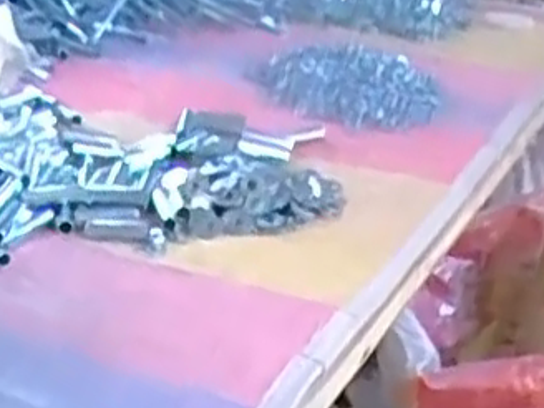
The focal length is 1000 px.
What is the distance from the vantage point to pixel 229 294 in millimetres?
597

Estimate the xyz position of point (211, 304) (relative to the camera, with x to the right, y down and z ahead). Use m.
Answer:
(-0.035, 0.059, 0.590)

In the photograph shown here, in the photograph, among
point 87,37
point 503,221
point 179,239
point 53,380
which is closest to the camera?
point 53,380

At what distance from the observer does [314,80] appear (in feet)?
2.907

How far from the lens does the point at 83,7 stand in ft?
3.472

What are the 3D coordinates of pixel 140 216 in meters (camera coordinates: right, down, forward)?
(-0.088, 0.009, 0.680)

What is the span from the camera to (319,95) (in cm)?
88.3

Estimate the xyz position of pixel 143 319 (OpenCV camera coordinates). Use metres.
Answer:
(-0.074, 0.067, 0.580)

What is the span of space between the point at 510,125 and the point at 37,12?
49.4 cm

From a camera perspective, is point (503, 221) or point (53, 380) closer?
point (53, 380)

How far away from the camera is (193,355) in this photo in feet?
1.778

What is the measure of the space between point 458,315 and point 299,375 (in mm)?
459

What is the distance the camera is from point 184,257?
0.666m

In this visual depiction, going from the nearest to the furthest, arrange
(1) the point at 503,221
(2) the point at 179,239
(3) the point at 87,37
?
(2) the point at 179,239, (1) the point at 503,221, (3) the point at 87,37

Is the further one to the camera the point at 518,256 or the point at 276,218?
the point at 518,256

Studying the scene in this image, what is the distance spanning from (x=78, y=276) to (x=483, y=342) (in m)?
0.492

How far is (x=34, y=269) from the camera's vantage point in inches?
24.87

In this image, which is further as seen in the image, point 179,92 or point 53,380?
point 179,92

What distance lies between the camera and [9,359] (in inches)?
21.38

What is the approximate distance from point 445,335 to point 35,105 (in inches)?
17.09

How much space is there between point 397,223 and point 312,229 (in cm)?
6.2

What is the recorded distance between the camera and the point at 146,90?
95.7cm

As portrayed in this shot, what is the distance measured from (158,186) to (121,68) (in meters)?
0.284
